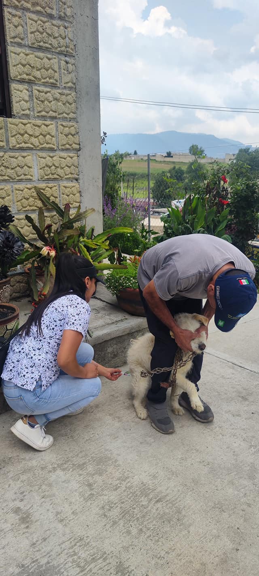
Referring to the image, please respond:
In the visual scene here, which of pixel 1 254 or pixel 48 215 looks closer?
pixel 1 254

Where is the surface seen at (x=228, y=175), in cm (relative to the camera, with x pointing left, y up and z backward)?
(-209, 239, -796)

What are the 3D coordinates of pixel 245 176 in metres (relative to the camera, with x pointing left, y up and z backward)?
(-2.38, 2.27, -7.68)

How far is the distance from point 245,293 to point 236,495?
1256mm

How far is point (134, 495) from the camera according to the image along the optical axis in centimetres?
229

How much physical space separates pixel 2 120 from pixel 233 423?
3713 millimetres

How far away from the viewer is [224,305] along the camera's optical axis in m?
2.23

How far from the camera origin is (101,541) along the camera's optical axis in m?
1.97

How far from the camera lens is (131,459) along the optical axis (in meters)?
2.58

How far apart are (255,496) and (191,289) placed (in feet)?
4.39

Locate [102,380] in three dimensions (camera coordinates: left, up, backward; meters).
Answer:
(0.26, -0.90, -3.66)

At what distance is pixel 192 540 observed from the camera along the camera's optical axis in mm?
2002

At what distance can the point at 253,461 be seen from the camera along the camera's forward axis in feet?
8.55

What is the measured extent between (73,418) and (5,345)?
88 cm

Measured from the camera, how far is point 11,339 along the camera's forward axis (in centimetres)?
263

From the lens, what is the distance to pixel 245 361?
4039 mm

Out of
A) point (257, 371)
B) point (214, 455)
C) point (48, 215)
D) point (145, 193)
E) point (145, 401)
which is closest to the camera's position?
point (214, 455)

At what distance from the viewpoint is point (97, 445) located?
270cm

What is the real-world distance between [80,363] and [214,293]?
128cm

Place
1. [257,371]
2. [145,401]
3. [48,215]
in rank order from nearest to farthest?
[145,401], [257,371], [48,215]

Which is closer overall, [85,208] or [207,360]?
[207,360]

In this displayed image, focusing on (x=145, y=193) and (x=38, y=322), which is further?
(x=145, y=193)

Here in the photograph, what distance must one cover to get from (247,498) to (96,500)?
0.92 metres
